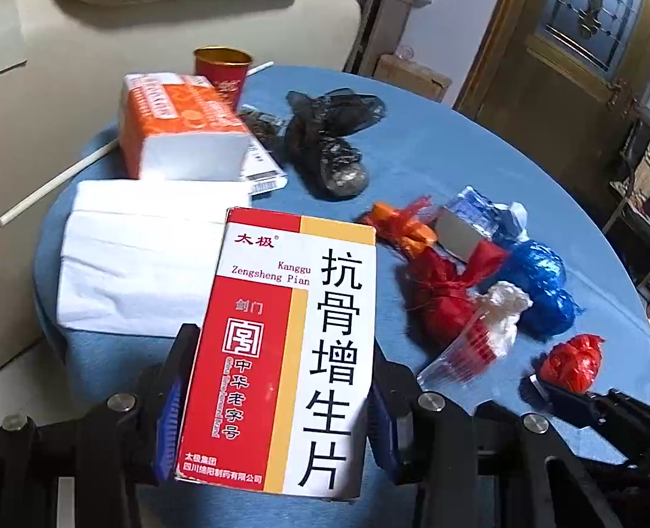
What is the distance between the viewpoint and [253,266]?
0.104m

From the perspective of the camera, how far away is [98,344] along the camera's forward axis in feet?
0.622

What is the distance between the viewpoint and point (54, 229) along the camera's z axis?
239 mm

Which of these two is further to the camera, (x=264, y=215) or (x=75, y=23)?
(x=75, y=23)

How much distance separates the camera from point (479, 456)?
0.071m

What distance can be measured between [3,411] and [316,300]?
861 mm

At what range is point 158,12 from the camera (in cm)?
37.1

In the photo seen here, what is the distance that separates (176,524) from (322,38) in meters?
0.925

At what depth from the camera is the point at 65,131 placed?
351mm

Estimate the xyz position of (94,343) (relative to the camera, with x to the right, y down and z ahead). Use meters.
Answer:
(-0.138, 0.051, 0.189)

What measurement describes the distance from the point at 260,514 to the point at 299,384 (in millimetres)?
126

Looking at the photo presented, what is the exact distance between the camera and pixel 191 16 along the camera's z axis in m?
0.423

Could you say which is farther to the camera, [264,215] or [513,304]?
[513,304]

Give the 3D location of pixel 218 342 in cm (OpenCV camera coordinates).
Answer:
(-2.7, 2.1, 9.2)

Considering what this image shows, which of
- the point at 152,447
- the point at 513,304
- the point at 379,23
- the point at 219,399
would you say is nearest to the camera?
the point at 152,447

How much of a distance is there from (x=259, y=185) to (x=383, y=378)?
25.7 centimetres

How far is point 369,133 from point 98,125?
0.383 meters

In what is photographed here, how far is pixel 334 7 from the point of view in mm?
745

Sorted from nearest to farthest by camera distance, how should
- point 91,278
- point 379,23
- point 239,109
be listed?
1. point 91,278
2. point 239,109
3. point 379,23

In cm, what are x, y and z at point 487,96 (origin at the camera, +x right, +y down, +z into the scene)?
(124.0, -118.6, 232.0)

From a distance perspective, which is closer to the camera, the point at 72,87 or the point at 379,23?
the point at 72,87

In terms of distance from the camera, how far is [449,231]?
1.173 ft

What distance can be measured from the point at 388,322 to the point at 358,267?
0.179 metres
